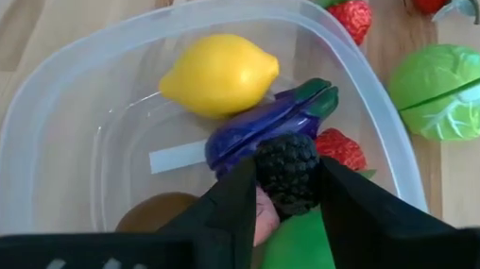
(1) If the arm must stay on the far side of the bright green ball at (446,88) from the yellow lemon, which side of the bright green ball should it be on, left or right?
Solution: Right.
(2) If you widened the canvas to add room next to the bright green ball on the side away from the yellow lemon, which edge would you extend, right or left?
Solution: Right.
